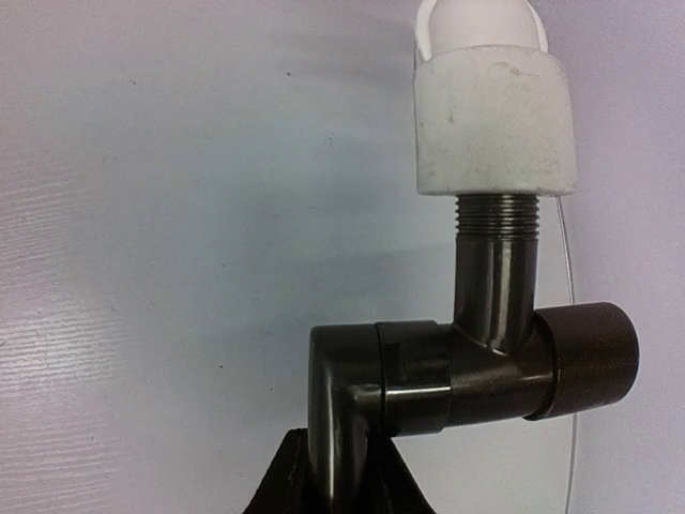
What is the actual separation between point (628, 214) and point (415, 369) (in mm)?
498

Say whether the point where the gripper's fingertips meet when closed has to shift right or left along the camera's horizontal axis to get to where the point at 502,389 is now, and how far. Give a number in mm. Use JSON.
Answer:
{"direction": "right", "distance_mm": 35}

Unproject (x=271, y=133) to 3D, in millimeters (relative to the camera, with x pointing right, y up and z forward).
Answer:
(-46, 90, 254)

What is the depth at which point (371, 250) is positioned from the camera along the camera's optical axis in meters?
0.284

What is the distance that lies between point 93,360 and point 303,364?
0.139 m

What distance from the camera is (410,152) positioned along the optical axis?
12.40 inches

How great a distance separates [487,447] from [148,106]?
0.432 metres

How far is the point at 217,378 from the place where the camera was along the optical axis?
0.718 feet

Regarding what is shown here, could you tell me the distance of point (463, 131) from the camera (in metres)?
0.071

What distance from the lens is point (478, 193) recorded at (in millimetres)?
74

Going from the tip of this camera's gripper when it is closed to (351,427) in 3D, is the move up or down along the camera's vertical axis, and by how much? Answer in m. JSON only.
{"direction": "up", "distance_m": 0.017}

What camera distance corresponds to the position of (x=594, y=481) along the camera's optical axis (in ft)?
1.414

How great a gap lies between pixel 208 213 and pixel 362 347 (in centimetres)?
18.0

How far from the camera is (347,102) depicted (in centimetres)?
28.8

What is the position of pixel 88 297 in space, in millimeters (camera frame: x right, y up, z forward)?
(-147, -24, 186)

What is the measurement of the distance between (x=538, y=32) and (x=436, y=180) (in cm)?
4.9

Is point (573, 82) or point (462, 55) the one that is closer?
point (462, 55)

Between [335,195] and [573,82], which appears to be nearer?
[335,195]

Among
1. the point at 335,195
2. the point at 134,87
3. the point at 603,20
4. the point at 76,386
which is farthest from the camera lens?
the point at 603,20

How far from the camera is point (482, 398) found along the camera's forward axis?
7.3cm

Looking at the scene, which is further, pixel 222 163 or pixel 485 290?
pixel 222 163

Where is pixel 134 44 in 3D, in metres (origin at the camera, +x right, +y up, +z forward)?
(-0.144, 0.153, 0.208)

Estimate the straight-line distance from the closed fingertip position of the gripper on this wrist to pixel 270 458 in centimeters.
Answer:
16.7

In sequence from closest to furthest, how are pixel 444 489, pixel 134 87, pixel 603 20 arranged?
1. pixel 134 87
2. pixel 444 489
3. pixel 603 20

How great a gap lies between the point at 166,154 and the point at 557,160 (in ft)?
0.727

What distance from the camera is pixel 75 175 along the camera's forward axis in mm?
187

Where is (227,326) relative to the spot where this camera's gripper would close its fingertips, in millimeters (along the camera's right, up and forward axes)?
(-71, 8, 132)
